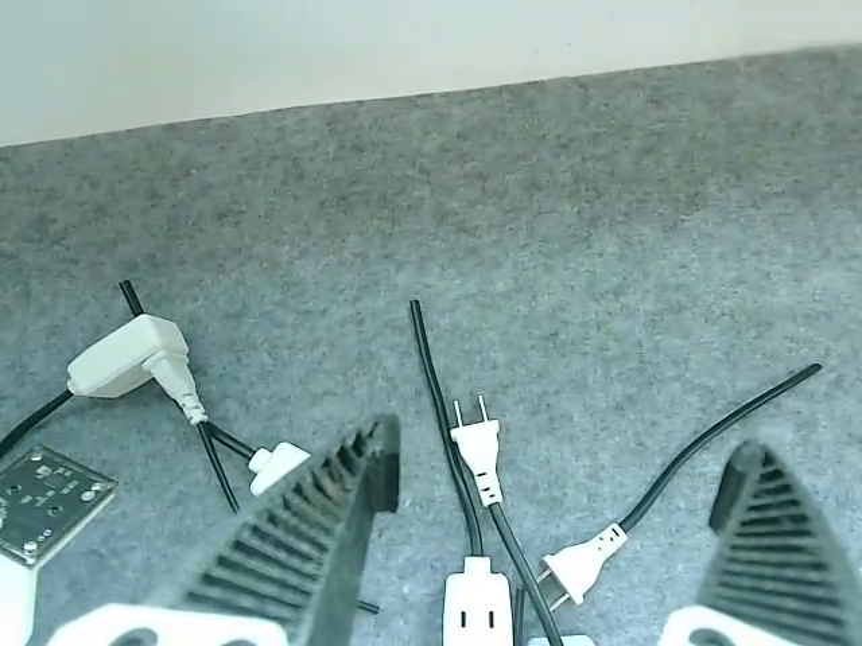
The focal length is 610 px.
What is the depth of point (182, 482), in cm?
30.7
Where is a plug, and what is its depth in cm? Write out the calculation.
Location: (477, 604)
Edges: (445, 601), (509, 601)
Size in pixels = 509 − 445 = 64 px
Real size ≈ 2.8 cm
Distance from the camera = focal length × real size / size in pixels = 610 × 2.8 / 64 = 26.7 cm
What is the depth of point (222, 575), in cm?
8.3
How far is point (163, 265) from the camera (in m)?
0.351
